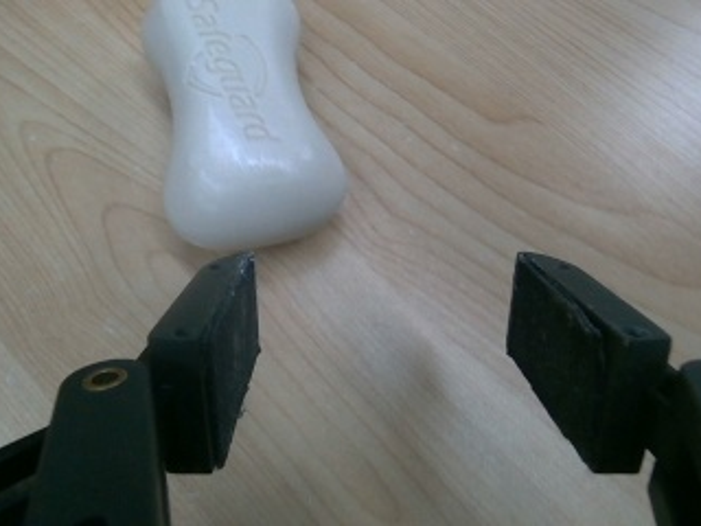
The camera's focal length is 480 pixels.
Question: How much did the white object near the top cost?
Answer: The photo doesn't show a price, so I can't tell how much it cost.

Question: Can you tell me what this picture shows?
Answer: It shows a white bar of Safeguard soap lying on a light wood-grain surface, with two black gripper fingers in the foreground.

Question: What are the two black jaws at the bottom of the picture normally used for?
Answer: They are normally used for gripping and picking up objects.

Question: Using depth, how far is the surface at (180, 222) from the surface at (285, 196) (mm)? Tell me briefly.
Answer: About 29 mm apart.

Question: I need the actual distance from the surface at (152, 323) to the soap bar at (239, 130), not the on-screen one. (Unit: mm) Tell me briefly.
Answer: About 61 mm.

